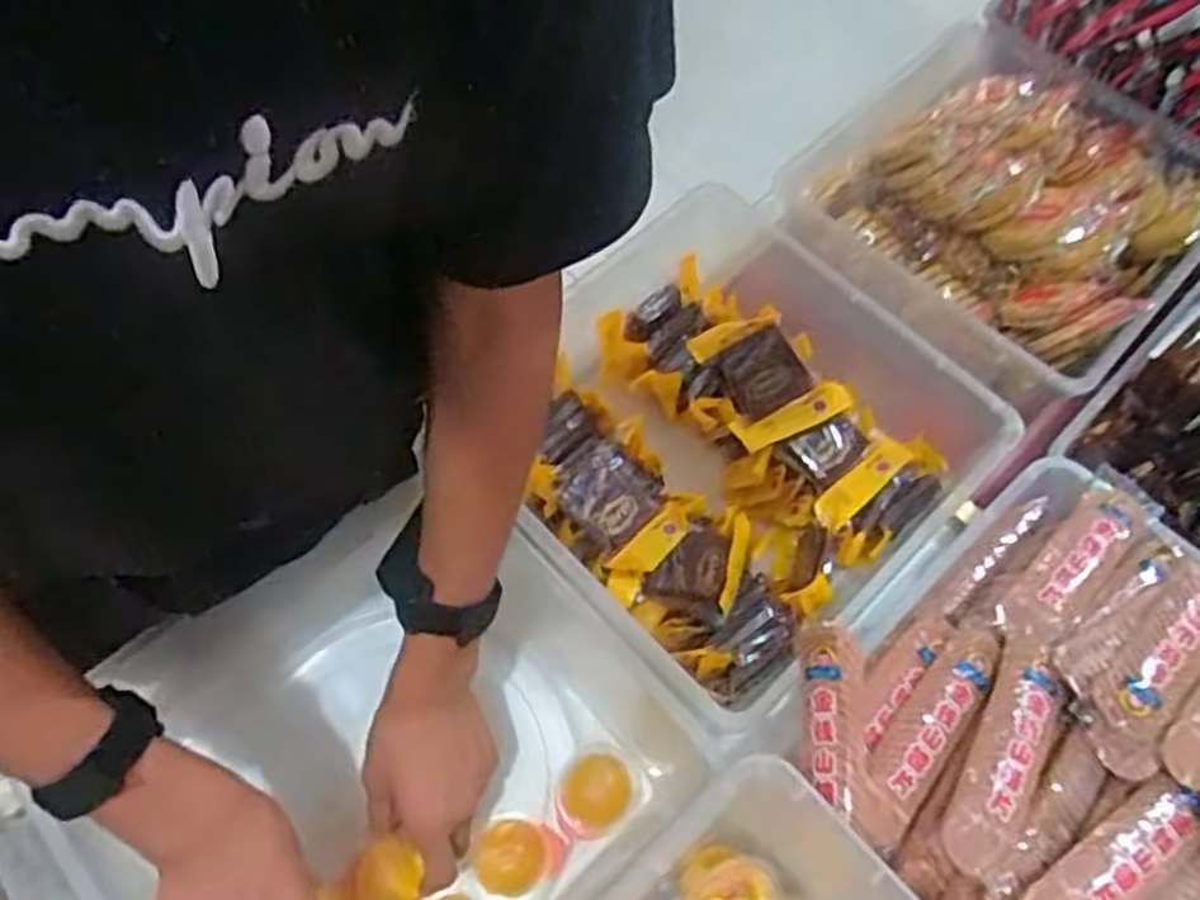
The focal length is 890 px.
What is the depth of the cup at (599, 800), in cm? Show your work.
Edges: (592, 751), (592, 838)
Real size ≈ 5.9 cm
Size in pixels = 838 − 751 = 87 px
Depth = focal length × real size ÷ size in pixels = 890 × 5.9 ÷ 87 = 60.4 cm
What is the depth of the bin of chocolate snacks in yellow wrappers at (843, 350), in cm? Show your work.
Edges: (573, 283), (884, 594)
Real size ≈ 31.6 cm
Size in pixels = √((884 − 573)² + (594 − 283)²) = 440 px
Depth = focal length × real size ÷ size in pixels = 890 × 31.6 ÷ 440 = 63.9 cm
